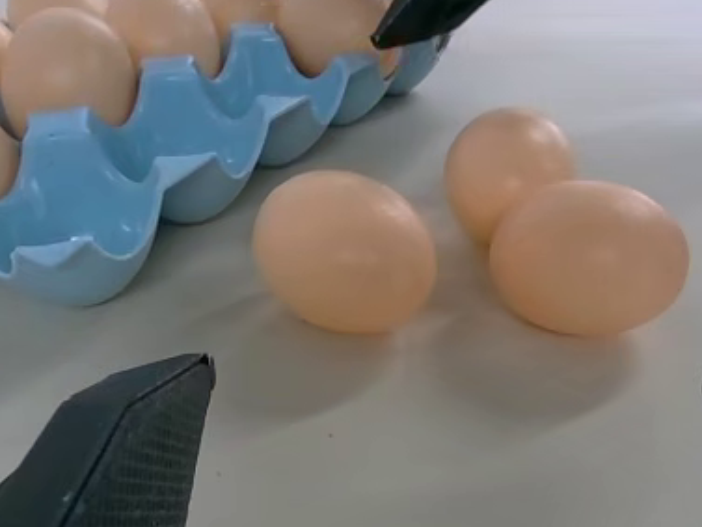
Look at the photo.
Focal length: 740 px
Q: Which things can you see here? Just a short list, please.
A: Eggs, a blue egg tray, black gripper fingers, a pale tabletop
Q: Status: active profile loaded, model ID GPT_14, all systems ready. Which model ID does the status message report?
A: GPT_14
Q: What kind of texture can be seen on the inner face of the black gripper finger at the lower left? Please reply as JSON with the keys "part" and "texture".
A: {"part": "gripper finger", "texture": "ridged grid"}
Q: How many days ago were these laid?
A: I can't tell from a photo when they were laid.
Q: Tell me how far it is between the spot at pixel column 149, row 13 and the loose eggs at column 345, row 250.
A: Around 13.2 centimetres.
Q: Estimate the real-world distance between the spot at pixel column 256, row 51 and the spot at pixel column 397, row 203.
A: Around 11.9 centimetres.
